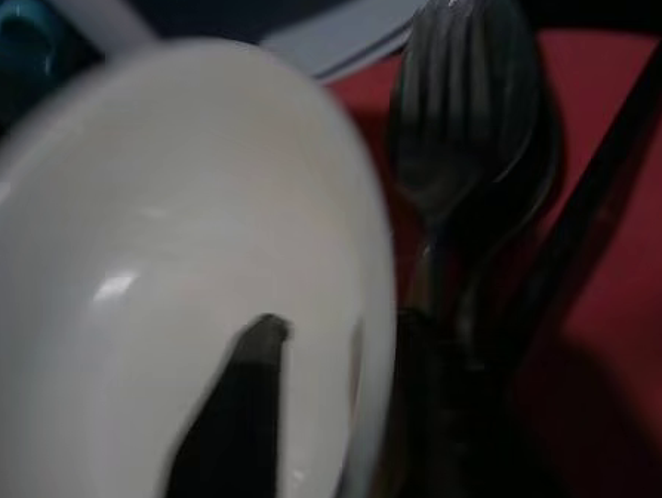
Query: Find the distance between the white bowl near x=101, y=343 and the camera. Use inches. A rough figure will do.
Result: About 6 inches from the camera.
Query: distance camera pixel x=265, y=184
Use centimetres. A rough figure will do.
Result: About 14 centimetres.
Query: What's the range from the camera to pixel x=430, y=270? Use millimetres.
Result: About 134 millimetres from the camera.
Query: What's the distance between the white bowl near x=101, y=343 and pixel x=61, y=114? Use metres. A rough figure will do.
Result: About 0.06 metres.
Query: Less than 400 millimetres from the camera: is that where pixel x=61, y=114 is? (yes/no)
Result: Yes.
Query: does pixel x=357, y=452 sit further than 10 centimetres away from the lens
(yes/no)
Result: No.
